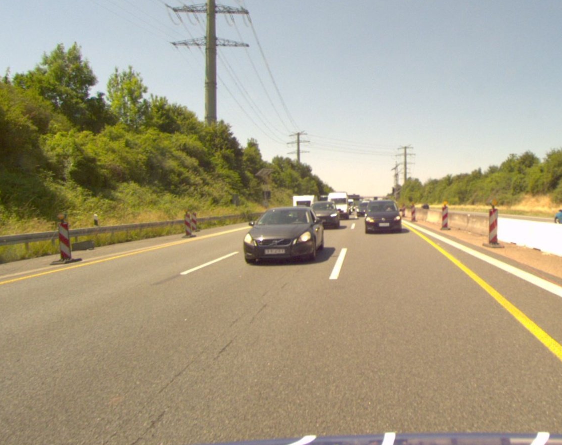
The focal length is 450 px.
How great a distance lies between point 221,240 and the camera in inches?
884

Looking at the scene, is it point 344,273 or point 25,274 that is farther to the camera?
point 25,274

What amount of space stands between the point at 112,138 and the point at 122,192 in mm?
7859

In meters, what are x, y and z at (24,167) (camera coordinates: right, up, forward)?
(-13.38, 3.08, 29.17)

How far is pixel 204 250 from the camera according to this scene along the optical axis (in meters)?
18.2

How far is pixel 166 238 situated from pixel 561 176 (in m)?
58.7

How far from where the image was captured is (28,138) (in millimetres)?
29822

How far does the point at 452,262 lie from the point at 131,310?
7.16 meters

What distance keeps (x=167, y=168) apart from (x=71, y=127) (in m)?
7.59

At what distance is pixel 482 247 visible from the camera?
543 inches

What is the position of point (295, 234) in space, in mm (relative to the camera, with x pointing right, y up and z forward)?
(512, -301, 11912)

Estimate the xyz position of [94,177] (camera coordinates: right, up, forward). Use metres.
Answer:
(-10.76, 2.83, 31.48)

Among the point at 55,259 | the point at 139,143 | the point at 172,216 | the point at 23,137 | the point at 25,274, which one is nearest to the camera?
the point at 25,274

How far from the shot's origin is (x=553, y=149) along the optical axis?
6603 centimetres

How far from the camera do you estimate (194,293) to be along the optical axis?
935 centimetres

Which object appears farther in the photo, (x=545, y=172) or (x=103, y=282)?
(x=545, y=172)

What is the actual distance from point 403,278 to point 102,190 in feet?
85.6

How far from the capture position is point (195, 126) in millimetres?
61451

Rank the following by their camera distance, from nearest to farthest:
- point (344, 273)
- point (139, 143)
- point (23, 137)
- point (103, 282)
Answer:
1. point (344, 273)
2. point (103, 282)
3. point (23, 137)
4. point (139, 143)

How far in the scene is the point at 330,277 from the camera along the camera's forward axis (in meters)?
10.1

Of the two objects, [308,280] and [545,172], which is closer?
[308,280]

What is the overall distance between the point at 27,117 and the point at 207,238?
40.8 ft

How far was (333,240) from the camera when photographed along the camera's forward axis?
19.3m
